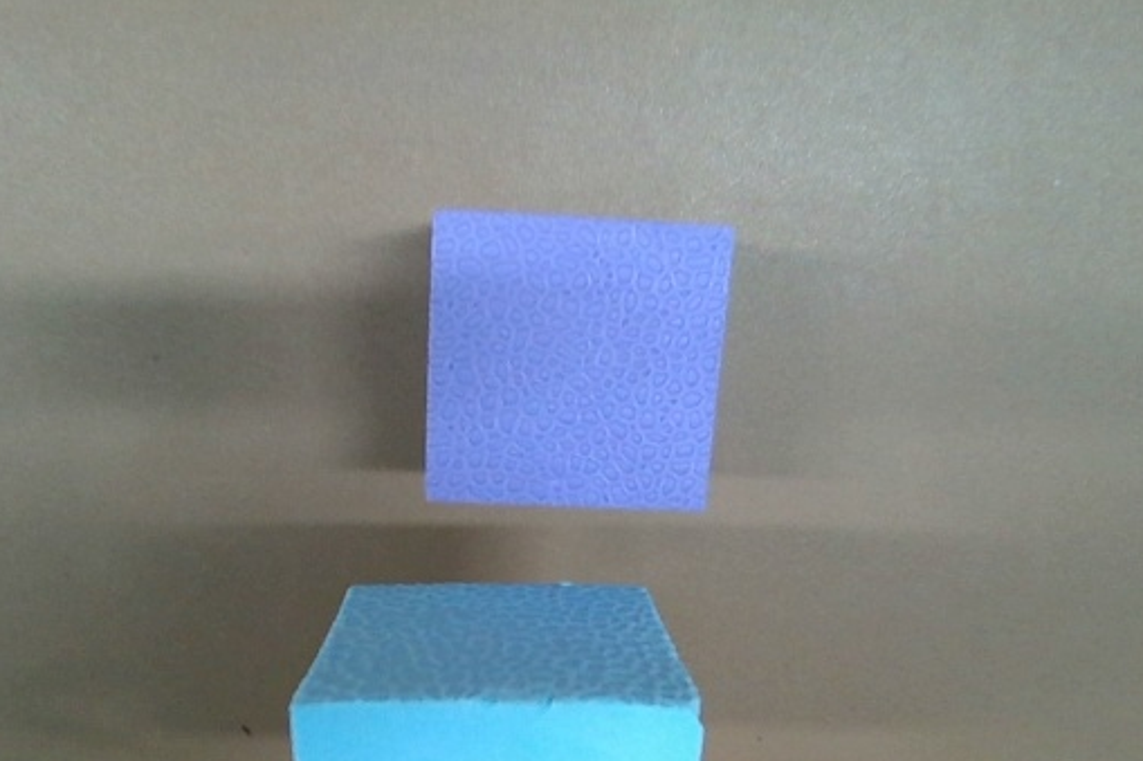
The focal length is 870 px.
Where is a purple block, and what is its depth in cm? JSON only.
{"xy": [578, 360], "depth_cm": 17.4}
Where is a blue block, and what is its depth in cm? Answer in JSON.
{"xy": [499, 717], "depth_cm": 11.9}
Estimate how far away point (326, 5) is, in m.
0.208
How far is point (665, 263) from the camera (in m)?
0.170
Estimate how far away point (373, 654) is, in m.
0.134
